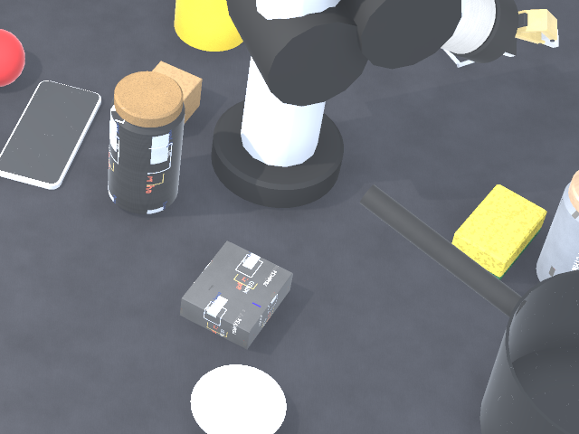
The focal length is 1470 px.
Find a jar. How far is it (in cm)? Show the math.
Position in the image: (146, 142)
Edge pixels: (143, 214), (149, 72)
Size in the image = sqrt((149 - 143)^2 + (214 - 72)^2) = 142 px
Physical size: about 14.6 cm
Distance = focal length * physical size / size in the image = 1470 * 14.6 / 142 = 151.1 cm
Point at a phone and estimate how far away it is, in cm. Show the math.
Position in the image: (49, 135)
Edge pixels: (19, 120), (78, 149)
Size in the image = sqrt((78 - 19)^2 + (149 - 120)^2) = 66 px
Physical size: about 7.2 cm
Distance = focal length * physical size / size in the image = 1470 * 7.2 / 66 = 160.4 cm
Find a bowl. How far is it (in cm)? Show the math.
Position in the image: (238, 401)
Edge pixels: (191, 399), (285, 399)
Size in the image = 285 - 191 = 94 px
Physical size: about 8.4 cm
Distance = focal length * physical size / size in the image = 1470 * 8.4 / 94 = 131.4 cm
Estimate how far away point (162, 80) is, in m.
1.394
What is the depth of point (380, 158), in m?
1.554
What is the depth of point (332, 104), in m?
1.601
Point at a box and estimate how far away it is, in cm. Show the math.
Position in the image: (236, 295)
Edge pixels: (200, 275), (273, 313)
Size in the image = sqrt((273 - 200)^2 + (313 - 275)^2) = 82 px
Physical size: about 7.7 cm
Distance = focal length * physical size / size in the image = 1470 * 7.7 / 82 = 138.0 cm
